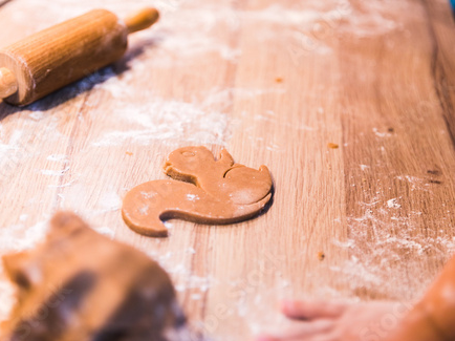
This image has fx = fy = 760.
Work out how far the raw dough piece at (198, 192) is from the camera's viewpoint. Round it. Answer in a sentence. The depth at the raw dough piece at (198, 192) is 50 cm.
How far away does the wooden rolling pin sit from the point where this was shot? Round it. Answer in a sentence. The wooden rolling pin has a depth from the camera of 56 cm.
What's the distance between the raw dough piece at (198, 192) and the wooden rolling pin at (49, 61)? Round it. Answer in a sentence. In the real scene, the raw dough piece at (198, 192) and the wooden rolling pin at (49, 61) are separated by 16 cm, point to point.
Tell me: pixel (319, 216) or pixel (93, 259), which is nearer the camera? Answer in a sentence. Between pixel (319, 216) and pixel (93, 259), the one that comes first in depth is pixel (93, 259).
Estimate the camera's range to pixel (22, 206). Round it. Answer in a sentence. In this image, the depth of pixel (22, 206) is roughly 50 cm.
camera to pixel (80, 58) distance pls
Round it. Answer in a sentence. The range from the camera to pixel (80, 58) is 58 cm.
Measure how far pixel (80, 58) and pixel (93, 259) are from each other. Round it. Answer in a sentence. The distance of pixel (80, 58) from pixel (93, 259) is about 22 cm.
